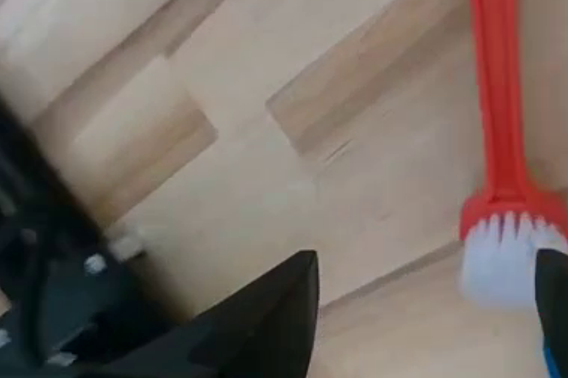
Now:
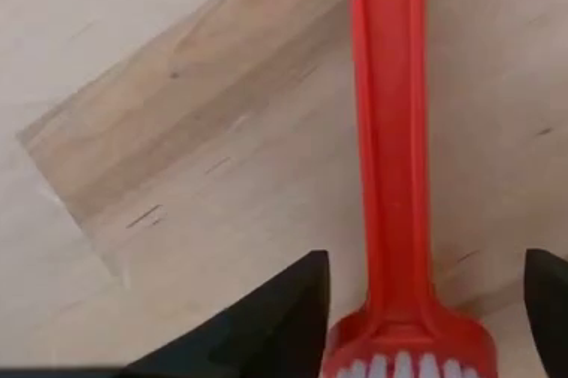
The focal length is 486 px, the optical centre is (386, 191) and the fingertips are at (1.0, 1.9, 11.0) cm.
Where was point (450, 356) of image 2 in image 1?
[539, 213]
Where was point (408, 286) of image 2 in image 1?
[510, 170]
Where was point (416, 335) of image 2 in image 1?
[517, 201]
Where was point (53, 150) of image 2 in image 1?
[285, 108]
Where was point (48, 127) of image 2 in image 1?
[283, 95]
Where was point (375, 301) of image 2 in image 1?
[491, 182]
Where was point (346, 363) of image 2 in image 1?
[474, 222]
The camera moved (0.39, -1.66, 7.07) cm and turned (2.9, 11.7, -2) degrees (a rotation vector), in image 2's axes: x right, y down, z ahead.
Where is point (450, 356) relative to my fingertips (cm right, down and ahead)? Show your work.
In image 1: (539, 213)
Lens distortion: small
With the camera's turn undone = (539, 213) rotated by (-2.9, -11.7, 2) degrees = (434, 240)
Shift in y = 240 - 356 = -116 px
Pixels from centre = 240 - 191 = 49 px
Depth = (focal length * move down - pixels from centre * move ahead) / shift = (486 * (-1.66) - 49 * 7.07) / (-116) = (-806.76 - 346.43) / (-116) = -1153.19 / (-116) = 9.9 cm
Right of the camera = (x - centre x) * depth / focal length = (450 - 386) * 9.9 / 486 = 1.3 cm
Down from the camera = (y - centre y) * depth / focal length = (356 - 191) * 9.9 / 486 = 3.4 cm
Offset = (right, down, depth) - fingertips = (1.3, 3.4, 9.9) - (1.0, 1.9, 11.0) = (0.3, 1.5, -1.1) cm
Is that point where the fingertips would close? maybe
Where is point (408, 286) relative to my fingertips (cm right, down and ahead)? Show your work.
In image 1: (510, 170)
Lens distortion: small
With the camera's turn undone = (510, 170) rotated by (-2.9, -11.7, 2) degrees = (408, 197)
Shift in y = 197 - 286 = -89 px
Pixels from centre = 197 - 191 = 6 px
Depth = (focal length * move down - pixels from centre * move ahead) / shift = (486 * (-1.66) - 6 * 7.07) / (-89) = (-806.76 - 42.42) / (-89) = -849.18 / (-89) = 9.5 cm
Right of the camera = (x - centre x) * depth / focal length = (408 - 386) * 9.5 / 486 = 0.4 cm
Down from the camera = (y - centre y) * depth / focal length = (286 - 191) * 9.5 / 486 = 1.9 cm
Offset = (right, down, depth) - fingertips = (0.4, 1.9, 9.5) - (1.0, 1.9, 11.0) = (-0.6, 0.0, -1.5) cm
Is that point where the fingertips would close? yes
